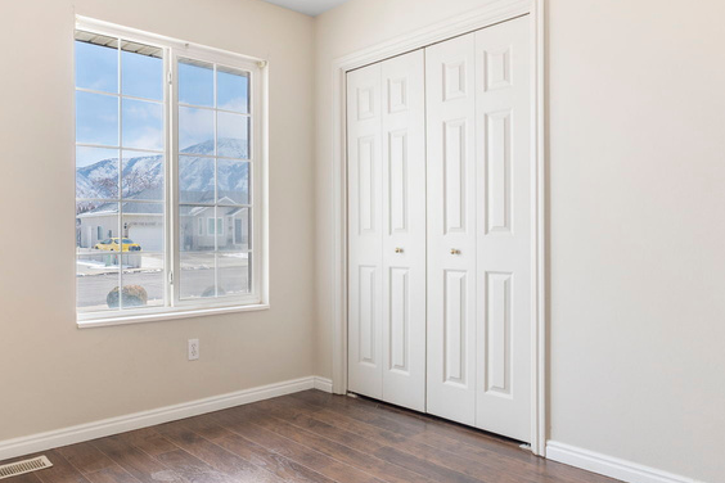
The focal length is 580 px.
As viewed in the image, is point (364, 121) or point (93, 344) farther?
point (364, 121)

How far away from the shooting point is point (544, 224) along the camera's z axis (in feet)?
9.81

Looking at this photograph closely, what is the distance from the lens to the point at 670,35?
2652 mm

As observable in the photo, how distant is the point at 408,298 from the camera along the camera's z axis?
363 cm

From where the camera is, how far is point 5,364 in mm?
2552

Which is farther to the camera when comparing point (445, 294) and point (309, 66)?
point (309, 66)

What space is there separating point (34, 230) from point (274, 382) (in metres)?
1.86

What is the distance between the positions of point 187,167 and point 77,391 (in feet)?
4.71

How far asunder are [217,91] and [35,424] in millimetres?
2207

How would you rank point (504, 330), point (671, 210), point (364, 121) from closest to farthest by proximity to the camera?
point (671, 210) < point (504, 330) < point (364, 121)

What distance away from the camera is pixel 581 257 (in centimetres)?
290

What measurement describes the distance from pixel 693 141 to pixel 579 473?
4.93ft

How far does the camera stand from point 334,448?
9.72 ft

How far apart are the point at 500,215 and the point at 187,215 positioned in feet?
5.87

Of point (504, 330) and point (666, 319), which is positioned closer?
point (666, 319)

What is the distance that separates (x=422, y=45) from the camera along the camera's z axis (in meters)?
3.49

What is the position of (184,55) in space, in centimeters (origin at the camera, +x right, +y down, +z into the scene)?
(-109, -114, 339)

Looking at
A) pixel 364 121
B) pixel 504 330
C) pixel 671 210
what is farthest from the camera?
pixel 364 121

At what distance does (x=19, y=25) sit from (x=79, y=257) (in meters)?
1.21

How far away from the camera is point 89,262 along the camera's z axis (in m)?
2.94

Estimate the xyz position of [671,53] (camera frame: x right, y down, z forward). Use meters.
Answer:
(1.24, -0.78, 2.65)

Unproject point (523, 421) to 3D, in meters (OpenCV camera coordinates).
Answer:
(0.78, 0.90, 3.11)

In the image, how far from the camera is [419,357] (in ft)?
11.7
